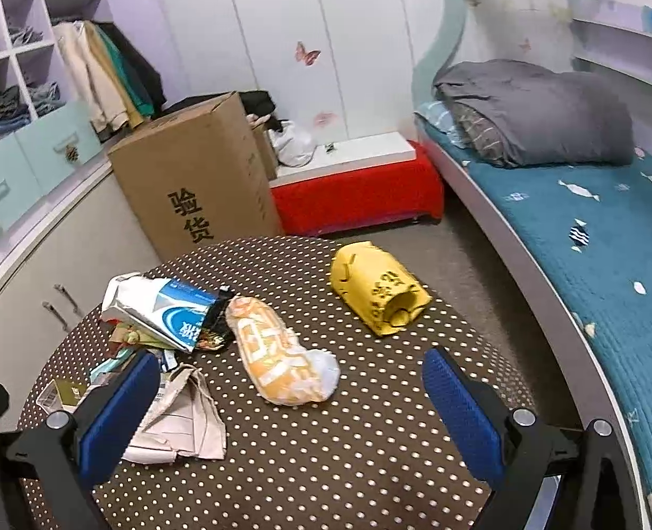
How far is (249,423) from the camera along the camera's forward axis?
0.826ft

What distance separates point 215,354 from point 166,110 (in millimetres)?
1359

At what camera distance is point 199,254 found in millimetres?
471

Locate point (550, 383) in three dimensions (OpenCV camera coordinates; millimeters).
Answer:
(739, 383, 823)

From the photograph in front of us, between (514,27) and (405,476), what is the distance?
6.530 ft

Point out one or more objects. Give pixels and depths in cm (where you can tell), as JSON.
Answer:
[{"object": "tall cardboard box", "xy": [200, 181], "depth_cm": 99.5}, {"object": "round brown dotted table", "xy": [316, 488], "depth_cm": 20.0}, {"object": "orange snack bag", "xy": [279, 353], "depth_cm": 26.3}, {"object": "yellow wrapper", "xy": [378, 288], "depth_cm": 28.4}, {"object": "blue cover", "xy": [607, 250]}, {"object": "blue-white packet", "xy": [168, 311], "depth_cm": 30.8}]

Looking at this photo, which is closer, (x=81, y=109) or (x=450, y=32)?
(x=81, y=109)

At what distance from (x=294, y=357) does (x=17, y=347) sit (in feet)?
2.412

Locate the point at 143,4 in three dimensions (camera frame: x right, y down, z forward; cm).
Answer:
(-83.0, -125.6, 99.3)

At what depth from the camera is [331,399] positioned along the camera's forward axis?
0.259 m

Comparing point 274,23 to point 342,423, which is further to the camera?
point 274,23

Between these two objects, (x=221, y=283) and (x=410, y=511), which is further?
(x=221, y=283)

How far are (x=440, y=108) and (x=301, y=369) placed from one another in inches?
59.25

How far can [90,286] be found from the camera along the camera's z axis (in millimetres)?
794

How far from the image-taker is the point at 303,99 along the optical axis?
58.54 inches

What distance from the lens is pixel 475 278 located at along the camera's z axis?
4.099ft

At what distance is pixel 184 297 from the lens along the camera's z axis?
1.060ft

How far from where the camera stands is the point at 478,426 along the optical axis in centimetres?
7.3
